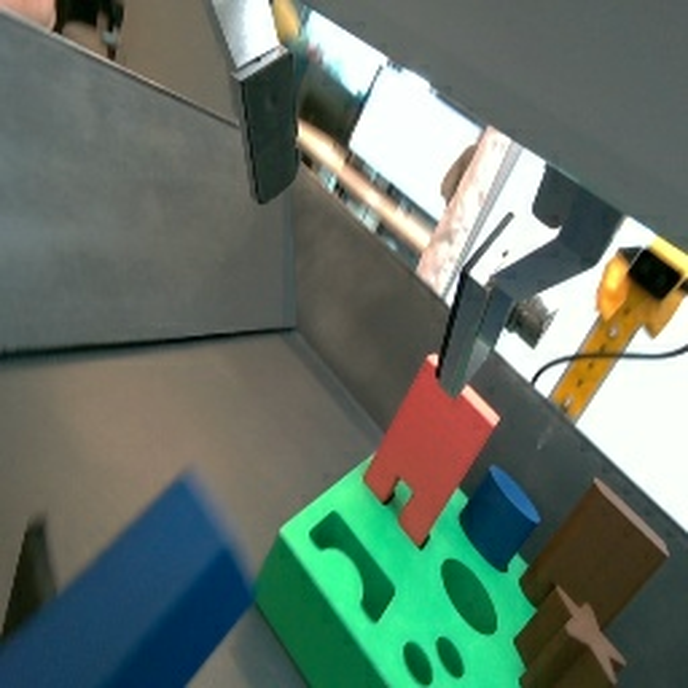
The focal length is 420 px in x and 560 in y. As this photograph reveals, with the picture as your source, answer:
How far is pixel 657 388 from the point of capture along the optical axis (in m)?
1.027

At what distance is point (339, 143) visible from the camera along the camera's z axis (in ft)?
6.056

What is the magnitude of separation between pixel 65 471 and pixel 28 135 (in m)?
0.211

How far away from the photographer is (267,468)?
386mm

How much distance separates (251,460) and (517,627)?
247 mm

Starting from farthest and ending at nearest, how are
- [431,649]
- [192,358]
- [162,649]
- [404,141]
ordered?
[404,141], [192,358], [431,649], [162,649]

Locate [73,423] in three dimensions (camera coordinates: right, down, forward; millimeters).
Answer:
(-193, 44, 306)

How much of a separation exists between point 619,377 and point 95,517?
119.0cm

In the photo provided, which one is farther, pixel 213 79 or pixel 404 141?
pixel 404 141

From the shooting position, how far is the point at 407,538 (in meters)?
0.340

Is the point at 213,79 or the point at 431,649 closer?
the point at 431,649

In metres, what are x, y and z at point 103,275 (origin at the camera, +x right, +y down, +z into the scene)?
(-0.209, -0.046, 0.374)

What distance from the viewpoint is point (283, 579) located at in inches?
10.81

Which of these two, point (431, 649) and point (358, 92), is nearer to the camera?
point (431, 649)

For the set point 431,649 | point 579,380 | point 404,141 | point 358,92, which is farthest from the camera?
point 358,92

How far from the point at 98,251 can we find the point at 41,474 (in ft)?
0.543

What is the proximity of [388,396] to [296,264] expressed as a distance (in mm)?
198

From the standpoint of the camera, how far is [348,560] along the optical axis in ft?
0.945

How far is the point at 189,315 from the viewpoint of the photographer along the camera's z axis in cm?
44.9

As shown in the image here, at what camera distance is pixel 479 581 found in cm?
35.5

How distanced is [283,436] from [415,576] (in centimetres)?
17.3

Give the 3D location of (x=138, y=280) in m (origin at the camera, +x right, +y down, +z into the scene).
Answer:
(-0.191, -0.046, 0.403)

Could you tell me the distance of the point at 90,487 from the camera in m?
0.280
